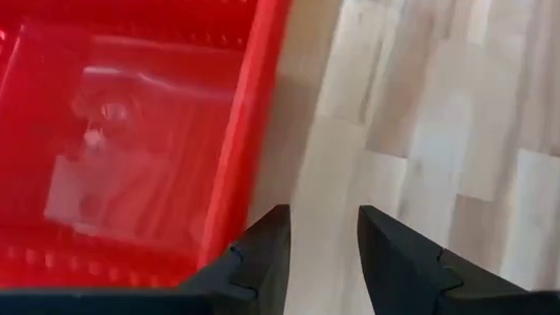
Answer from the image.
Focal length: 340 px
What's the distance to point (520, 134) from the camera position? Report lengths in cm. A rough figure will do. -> Approx. 28 cm.
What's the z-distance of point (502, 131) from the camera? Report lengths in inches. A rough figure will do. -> Approx. 11 in.
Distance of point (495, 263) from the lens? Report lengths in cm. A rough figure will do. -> Approx. 27 cm.
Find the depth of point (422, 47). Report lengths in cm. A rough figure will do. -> Approx. 31 cm.
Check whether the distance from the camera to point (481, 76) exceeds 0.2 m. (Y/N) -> Y.
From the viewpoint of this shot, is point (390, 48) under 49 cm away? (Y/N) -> Y.
